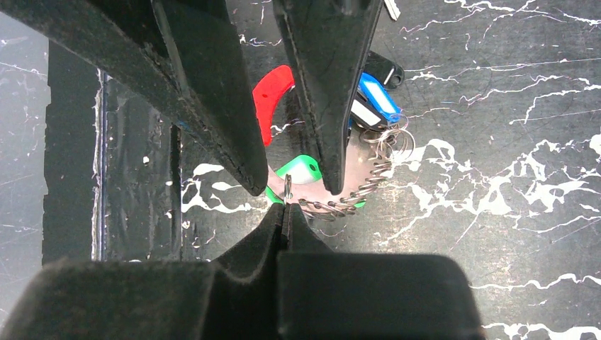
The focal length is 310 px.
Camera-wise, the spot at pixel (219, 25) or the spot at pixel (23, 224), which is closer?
the spot at pixel (219, 25)
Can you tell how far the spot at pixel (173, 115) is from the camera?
8.6 cm
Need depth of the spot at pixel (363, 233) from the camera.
23.0 cm
